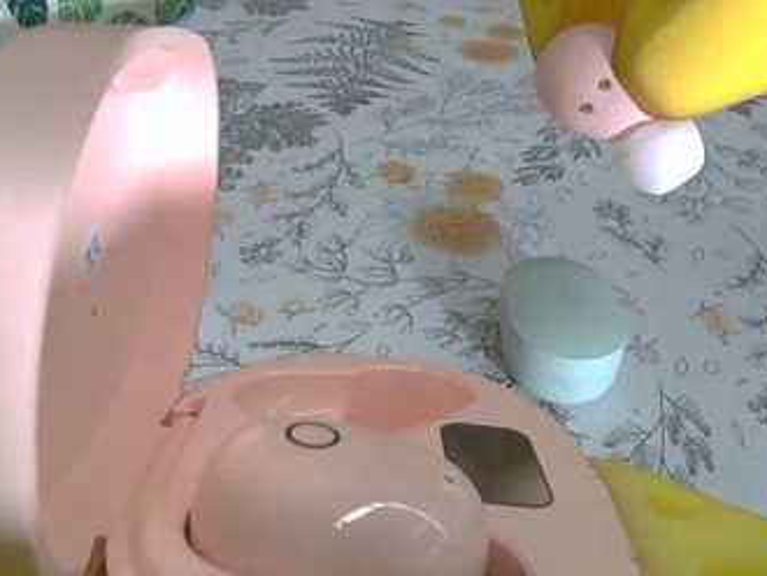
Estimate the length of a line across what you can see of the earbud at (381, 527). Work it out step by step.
True size ≈ 2.1 cm
Opposite edges: (202, 470), (486, 560)
Size in pixels = √((486 − 202)² + (560 − 470)²) = 298 px
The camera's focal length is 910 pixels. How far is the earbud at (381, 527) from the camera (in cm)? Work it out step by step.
Depth = focal length × true size / size in pixels = 910 × 2.1 / 298 = 6.4 cm
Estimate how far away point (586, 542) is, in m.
0.066
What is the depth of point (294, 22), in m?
0.618
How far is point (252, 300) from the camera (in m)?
0.352
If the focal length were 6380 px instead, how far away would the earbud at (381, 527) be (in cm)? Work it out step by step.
Depth = focal length × true size / size in pixels = 6380 × 2.1 / 298 = 45.0 cm
